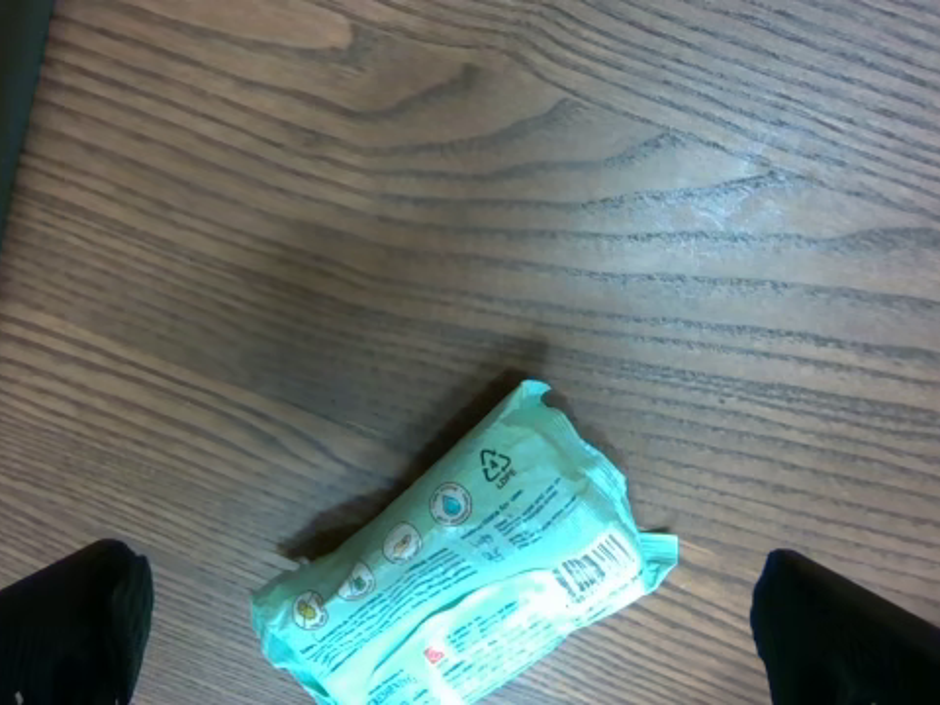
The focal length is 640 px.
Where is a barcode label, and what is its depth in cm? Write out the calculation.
Position in the image: (590, 574)
Edge pixels: (566, 591), (630, 548)
Size in the image = sqrt((630 - 566)**2 + (591 - 548)**2) = 77 px
Actual size ~ 2.4 cm
Distance from the camera = focal length * actual size / size in the image = 640 * 2.4 / 77 = 19.9 cm
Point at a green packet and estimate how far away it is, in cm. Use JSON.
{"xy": [504, 555], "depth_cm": 19.3}
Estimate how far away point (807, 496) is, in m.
0.21
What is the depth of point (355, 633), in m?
0.20
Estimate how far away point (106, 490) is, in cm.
23.2
